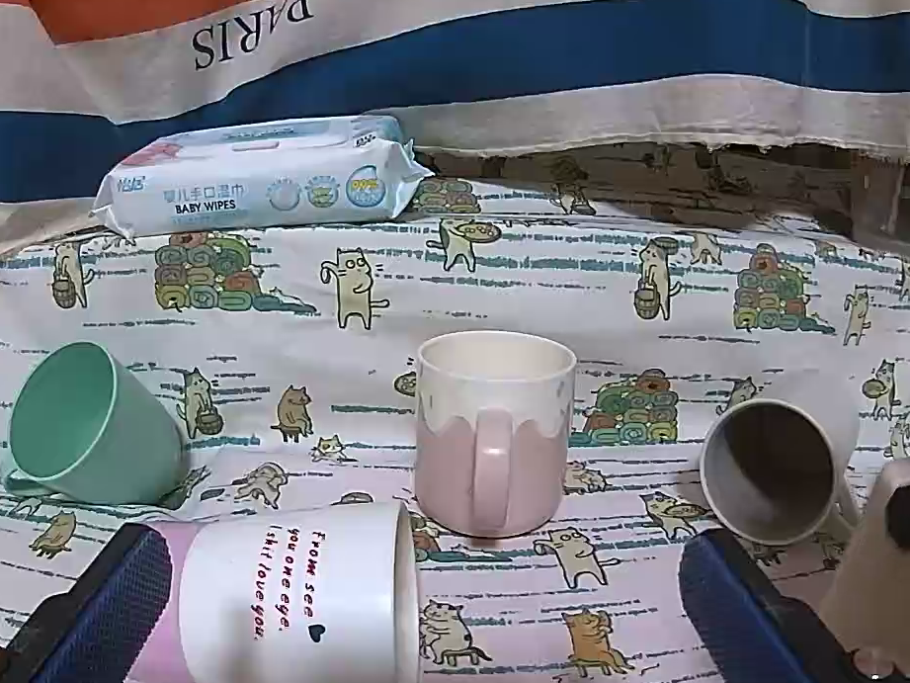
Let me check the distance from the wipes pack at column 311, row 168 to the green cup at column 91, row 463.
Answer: approx. 21.3 cm
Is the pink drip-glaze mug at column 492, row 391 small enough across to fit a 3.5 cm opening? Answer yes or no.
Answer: no
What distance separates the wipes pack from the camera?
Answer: approx. 35.1 cm
